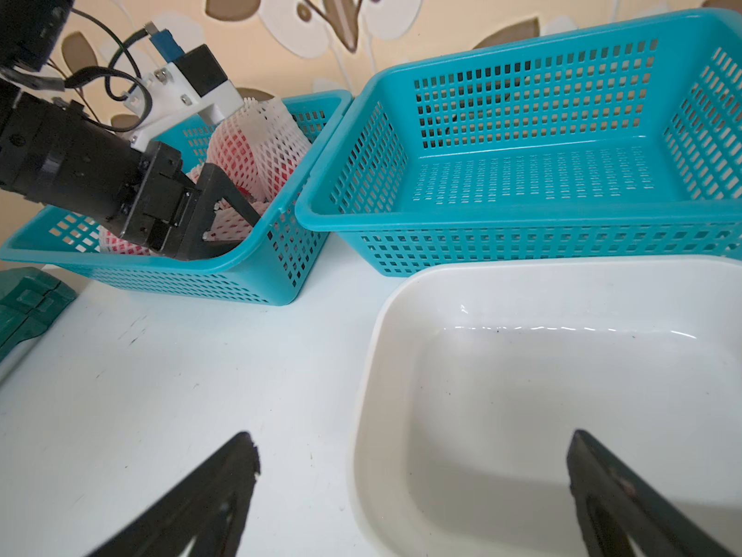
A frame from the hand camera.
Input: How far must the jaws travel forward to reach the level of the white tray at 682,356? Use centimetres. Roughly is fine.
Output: 11 cm
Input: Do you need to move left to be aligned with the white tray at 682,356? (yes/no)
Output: No
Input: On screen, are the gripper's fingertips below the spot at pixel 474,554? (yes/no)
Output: No
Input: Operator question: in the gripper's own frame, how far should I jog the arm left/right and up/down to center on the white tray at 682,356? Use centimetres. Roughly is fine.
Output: 19 cm right / 5 cm down
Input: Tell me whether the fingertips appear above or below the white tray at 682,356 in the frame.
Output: Below
